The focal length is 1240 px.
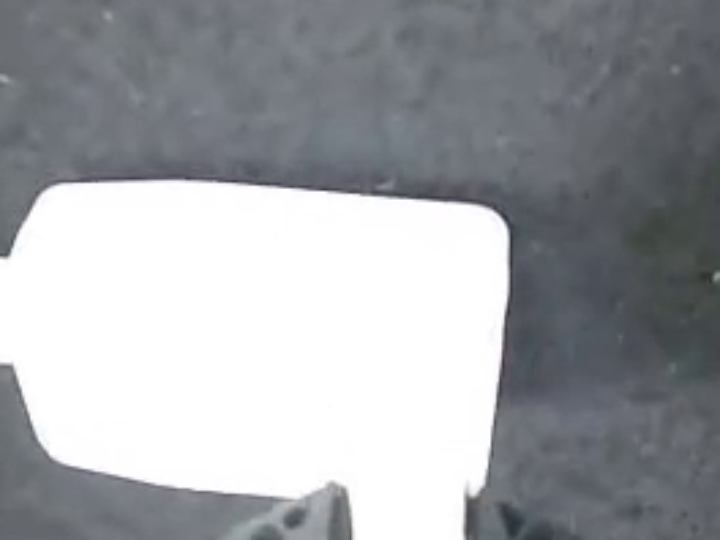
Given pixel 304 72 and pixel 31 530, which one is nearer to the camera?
pixel 304 72

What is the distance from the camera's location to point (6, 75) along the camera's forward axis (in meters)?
0.127

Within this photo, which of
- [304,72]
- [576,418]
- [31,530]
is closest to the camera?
[304,72]

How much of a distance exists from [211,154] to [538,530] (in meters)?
0.050

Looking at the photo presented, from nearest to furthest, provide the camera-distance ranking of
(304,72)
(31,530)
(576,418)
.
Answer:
1. (304,72)
2. (576,418)
3. (31,530)

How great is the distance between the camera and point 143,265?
0.130m

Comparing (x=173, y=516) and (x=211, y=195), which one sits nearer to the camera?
(x=211, y=195)

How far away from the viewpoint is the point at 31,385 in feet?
0.451

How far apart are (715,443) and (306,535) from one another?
5.4 cm

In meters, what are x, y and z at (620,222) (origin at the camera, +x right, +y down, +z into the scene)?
(0.027, -0.005, 0.127)

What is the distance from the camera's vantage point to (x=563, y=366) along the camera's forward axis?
140 millimetres

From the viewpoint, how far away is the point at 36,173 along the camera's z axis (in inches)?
5.23

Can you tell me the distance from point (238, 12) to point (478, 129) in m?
0.025

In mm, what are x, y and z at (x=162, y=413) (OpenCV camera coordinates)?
(-21, 16, 137)

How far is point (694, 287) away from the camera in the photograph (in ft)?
0.430

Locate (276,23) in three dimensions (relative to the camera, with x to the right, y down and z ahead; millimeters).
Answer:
(-8, -23, 119)

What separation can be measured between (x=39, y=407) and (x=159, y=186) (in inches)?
1.12

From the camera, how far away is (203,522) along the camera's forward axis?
16.2 centimetres

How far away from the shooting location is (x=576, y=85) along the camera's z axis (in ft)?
0.391

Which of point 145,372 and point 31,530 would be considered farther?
point 31,530

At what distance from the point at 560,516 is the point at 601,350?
0.028 m

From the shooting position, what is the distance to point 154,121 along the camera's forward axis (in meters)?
0.127
